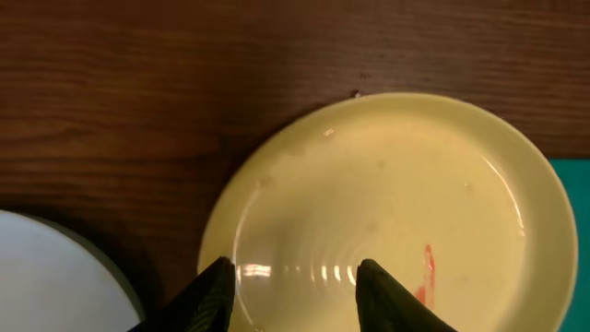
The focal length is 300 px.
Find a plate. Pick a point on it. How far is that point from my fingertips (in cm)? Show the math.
Where the fingertips would meet: pixel (293, 272), depth ≈ 9.5 cm
Plate: pixel (396, 193), depth ≈ 16.8 cm
Ahead = object depth − fingertip depth = 16.8 − 9.5 = 7.3 cm
Right of the fingertips ≈ 5.7 cm
Down from the fingertips ≈ -1.9 cm
Distance = √(ahead² + right² + down²) = √(7.3² + 5.7² + (-1.9)²) = 9.5 cm
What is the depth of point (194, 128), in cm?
17.2
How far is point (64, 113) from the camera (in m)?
0.171
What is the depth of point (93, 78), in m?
0.169
